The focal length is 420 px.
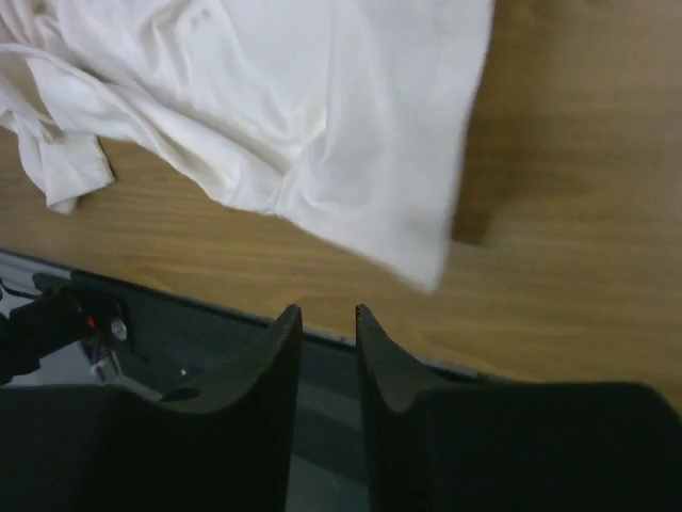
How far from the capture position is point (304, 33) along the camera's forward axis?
0.227 meters

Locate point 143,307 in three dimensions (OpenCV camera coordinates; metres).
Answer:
(-0.204, 0.050, 0.423)

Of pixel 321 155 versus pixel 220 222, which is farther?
pixel 220 222

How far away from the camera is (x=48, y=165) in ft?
1.251

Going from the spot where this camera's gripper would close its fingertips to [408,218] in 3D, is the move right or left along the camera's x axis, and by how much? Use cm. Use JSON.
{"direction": "right", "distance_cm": 4.0}

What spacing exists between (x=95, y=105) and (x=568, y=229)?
315 millimetres

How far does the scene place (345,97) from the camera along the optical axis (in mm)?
226

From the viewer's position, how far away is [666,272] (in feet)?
0.588

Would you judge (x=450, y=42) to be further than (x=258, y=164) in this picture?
No

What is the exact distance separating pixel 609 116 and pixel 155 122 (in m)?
0.272

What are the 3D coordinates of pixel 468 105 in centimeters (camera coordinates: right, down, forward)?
(5.8, -7.2, 19.5)

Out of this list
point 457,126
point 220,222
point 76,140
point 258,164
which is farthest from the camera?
point 76,140

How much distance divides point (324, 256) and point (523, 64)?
156 mm

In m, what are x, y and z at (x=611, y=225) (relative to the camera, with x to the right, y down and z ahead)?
(0.119, -0.015, 0.184)

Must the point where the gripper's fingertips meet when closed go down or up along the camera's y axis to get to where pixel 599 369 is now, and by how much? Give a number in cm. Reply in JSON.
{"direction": "down", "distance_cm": 3.6}

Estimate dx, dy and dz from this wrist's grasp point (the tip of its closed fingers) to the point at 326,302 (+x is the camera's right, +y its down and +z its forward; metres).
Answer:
(-0.006, 0.011, 0.141)

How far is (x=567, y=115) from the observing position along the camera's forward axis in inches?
7.01

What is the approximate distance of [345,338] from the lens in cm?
29.2

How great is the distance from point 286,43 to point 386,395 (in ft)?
0.727

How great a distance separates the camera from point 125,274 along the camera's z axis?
0.423 meters

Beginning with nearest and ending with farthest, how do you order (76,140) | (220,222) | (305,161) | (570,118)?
(570,118) → (305,161) → (220,222) → (76,140)

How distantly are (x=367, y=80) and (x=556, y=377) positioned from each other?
0.614ft

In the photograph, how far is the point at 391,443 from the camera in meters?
0.049

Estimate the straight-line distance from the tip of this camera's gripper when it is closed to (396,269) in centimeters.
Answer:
9.6

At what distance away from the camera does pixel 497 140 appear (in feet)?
0.645

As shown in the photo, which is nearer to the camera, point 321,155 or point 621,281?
point 621,281

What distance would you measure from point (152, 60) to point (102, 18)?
4.7 centimetres
